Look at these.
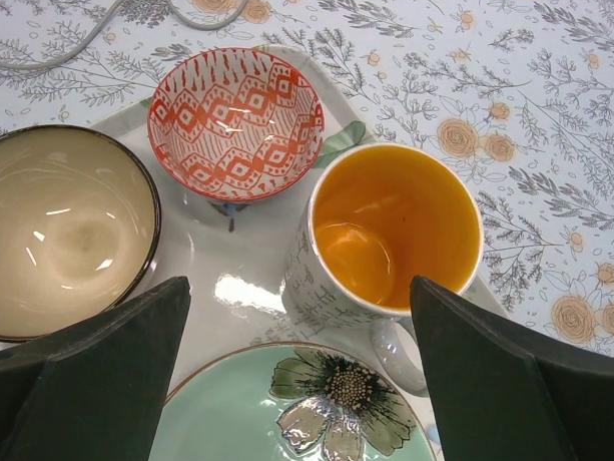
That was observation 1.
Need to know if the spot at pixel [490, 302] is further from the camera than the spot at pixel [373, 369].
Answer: yes
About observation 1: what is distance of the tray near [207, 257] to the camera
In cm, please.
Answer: 29.2cm
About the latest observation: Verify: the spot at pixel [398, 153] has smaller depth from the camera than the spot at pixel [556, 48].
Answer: yes
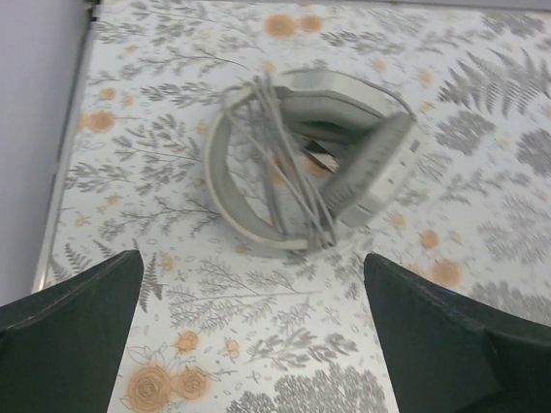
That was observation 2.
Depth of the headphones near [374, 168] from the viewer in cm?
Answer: 32.8cm
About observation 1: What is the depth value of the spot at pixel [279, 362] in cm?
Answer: 25.8cm
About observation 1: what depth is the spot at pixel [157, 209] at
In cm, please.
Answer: 23.0cm
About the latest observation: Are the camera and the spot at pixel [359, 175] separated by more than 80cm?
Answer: no
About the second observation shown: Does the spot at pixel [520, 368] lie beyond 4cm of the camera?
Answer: yes
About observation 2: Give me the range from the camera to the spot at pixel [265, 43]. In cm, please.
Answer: 48.9cm
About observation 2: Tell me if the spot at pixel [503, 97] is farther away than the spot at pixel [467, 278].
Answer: yes
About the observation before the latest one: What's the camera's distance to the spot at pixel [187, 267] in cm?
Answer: 28.8cm
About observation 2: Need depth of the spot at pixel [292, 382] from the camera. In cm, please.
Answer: 36.2cm
